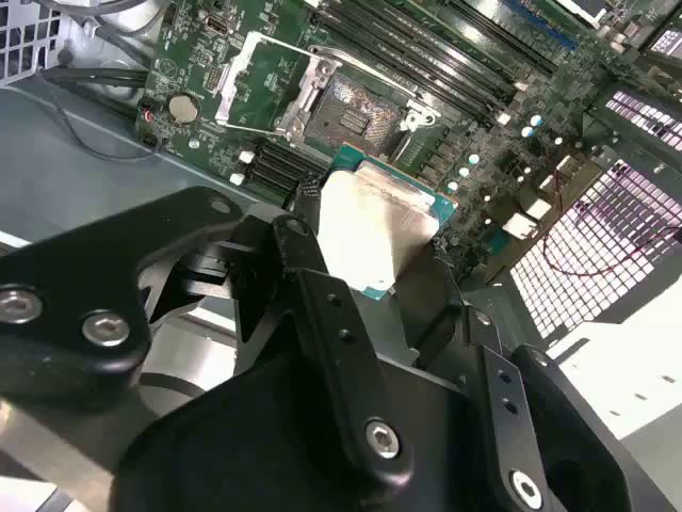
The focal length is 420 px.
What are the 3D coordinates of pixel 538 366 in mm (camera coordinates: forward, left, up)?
(106, -50, -28)

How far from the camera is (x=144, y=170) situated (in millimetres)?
301

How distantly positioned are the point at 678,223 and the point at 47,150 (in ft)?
1.23

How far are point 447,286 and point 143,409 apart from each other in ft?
0.31

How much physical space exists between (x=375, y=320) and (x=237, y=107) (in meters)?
0.18

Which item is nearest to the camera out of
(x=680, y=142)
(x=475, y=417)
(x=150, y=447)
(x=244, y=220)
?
(x=150, y=447)

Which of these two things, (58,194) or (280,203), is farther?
(280,203)

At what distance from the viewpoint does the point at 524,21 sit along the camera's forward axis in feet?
0.89

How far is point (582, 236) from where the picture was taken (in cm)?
28.5

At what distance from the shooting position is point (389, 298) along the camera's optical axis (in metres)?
0.34

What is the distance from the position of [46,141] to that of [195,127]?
0.10 m

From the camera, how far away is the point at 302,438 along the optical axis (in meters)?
0.06

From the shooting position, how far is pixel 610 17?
0.831 feet

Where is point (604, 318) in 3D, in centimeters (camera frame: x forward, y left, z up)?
(23.8, -15.1, -3.6)

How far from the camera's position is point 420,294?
5.56 inches

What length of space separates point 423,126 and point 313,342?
0.27 m

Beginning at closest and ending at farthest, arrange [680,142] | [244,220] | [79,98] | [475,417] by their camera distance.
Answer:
1. [475,417]
2. [244,220]
3. [680,142]
4. [79,98]

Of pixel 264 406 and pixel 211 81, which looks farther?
pixel 211 81

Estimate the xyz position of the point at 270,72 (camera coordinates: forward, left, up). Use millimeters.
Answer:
(292, 48, 126)

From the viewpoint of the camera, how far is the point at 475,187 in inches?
13.34

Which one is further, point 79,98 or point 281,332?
point 79,98

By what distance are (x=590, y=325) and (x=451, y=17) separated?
20.7cm

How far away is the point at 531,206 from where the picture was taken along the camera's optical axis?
0.32 metres
